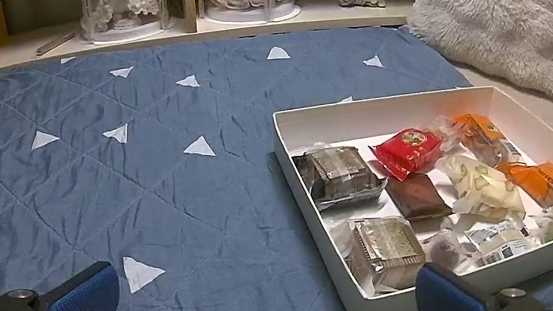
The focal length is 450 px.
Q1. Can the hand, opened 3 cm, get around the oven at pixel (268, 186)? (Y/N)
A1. I don't see an oven.

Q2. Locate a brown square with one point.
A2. (418, 194)

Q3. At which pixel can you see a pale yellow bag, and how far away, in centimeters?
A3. (478, 183), 41.4 cm

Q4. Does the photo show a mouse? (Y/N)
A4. N

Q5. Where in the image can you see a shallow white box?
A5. (496, 98)

